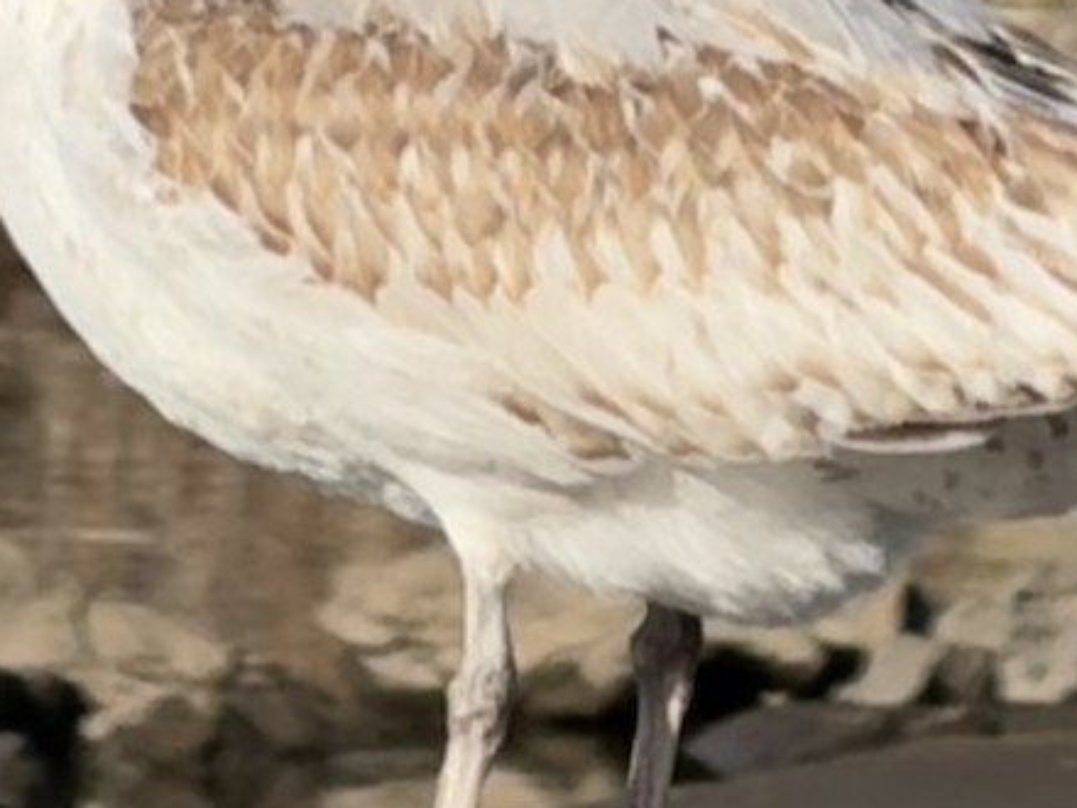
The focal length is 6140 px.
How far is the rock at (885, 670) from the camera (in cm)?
1239.1
